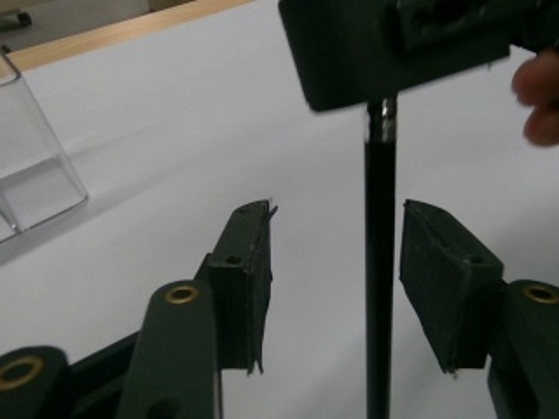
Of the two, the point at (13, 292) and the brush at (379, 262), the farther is the point at (13, 292).
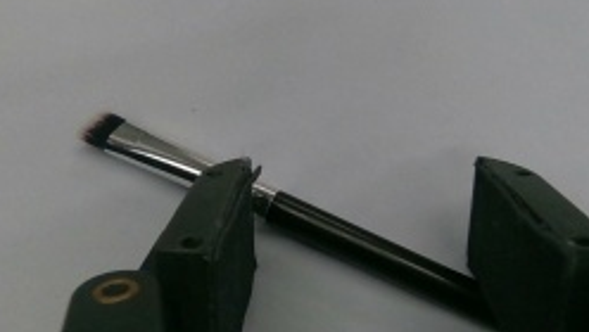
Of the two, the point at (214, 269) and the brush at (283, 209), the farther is the brush at (283, 209).
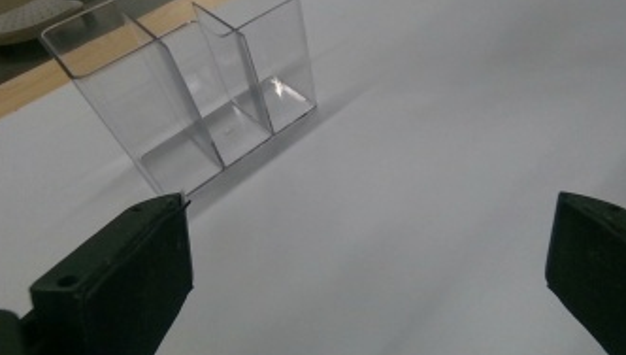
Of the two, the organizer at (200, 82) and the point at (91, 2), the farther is the point at (91, 2).
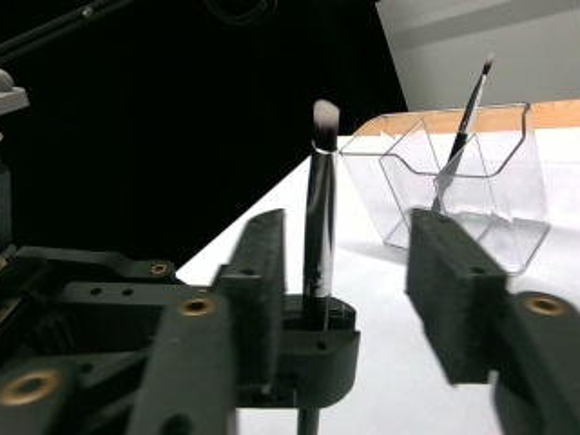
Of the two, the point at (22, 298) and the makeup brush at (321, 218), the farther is the point at (22, 298).
